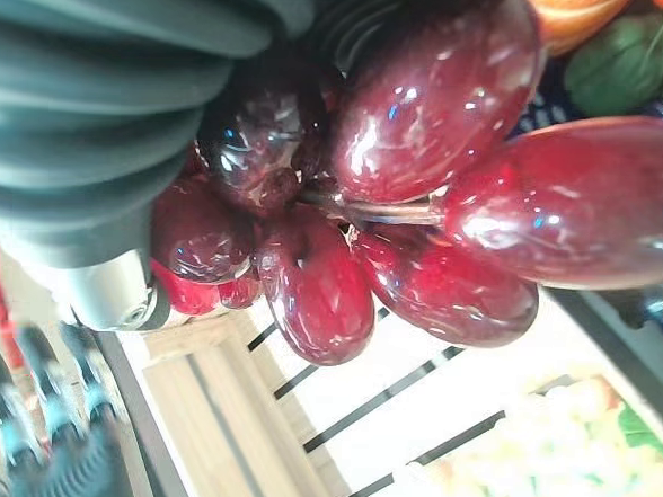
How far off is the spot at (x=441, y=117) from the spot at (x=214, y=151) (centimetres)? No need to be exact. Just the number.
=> 4
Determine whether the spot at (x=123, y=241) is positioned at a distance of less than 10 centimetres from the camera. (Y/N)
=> Y
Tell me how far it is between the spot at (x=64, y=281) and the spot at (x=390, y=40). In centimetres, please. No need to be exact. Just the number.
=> 8
